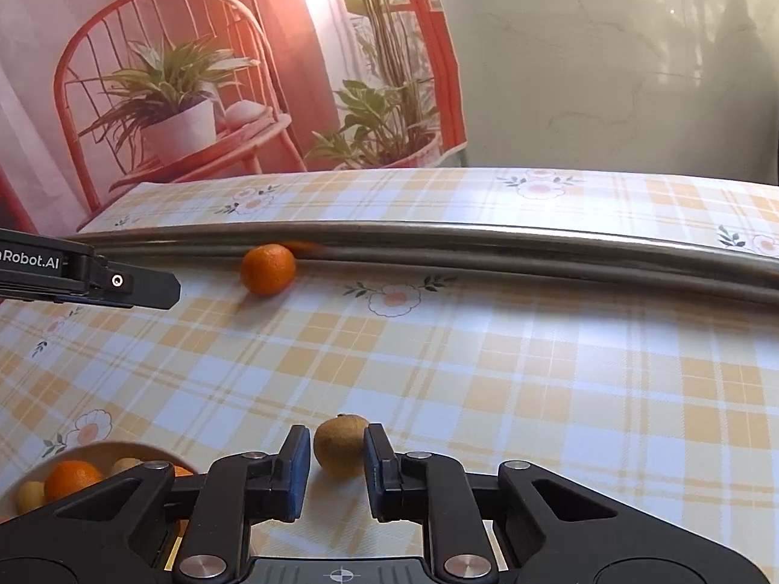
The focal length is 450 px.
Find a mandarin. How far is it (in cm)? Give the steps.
Location: (268, 268)
Opposite edges: (240, 270), (296, 270)
Size in pixels = 296 − 240 = 56 px
True size ≈ 3.8 cm
Distance = focal length × true size / size in pixels = 450 × 3.8 / 56 = 30.5 cm
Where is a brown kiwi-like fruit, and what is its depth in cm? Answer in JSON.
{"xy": [338, 439], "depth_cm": 16.4}
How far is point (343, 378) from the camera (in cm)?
22.9
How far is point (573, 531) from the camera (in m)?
0.060
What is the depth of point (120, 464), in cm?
18.5
